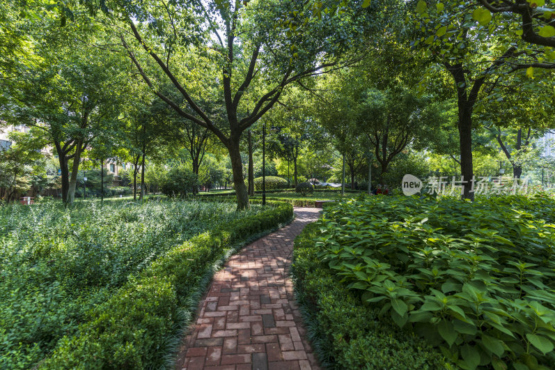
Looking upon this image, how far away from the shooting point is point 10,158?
18952 mm

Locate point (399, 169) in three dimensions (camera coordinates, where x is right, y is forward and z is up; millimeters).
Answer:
(8079, 15917, 1021)

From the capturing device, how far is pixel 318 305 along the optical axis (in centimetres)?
300

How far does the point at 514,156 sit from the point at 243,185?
2991cm

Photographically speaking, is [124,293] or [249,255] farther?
[249,255]

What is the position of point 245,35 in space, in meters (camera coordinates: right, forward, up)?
(-1.22, 9.19, 5.73)

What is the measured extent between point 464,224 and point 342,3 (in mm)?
3566

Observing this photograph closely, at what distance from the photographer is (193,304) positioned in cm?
361

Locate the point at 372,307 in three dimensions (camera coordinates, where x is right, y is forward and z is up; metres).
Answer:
(1.02, 2.58, -1.32)

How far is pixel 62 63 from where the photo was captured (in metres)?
10.6

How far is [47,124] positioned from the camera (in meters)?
13.4

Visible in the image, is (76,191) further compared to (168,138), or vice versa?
(76,191)

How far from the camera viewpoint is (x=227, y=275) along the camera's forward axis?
15.9 feet

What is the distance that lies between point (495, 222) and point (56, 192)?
163ft

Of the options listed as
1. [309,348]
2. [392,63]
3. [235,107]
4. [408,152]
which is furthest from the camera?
[408,152]

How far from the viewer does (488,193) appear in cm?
1120

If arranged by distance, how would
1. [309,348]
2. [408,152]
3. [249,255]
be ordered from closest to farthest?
[309,348] → [249,255] → [408,152]

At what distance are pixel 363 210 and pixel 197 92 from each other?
1312 centimetres

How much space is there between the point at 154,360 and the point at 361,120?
15434mm

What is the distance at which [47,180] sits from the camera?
98.8ft

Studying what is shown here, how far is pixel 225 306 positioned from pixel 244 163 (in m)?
59.6

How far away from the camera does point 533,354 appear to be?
1.53m

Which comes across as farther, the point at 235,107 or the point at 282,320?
the point at 235,107
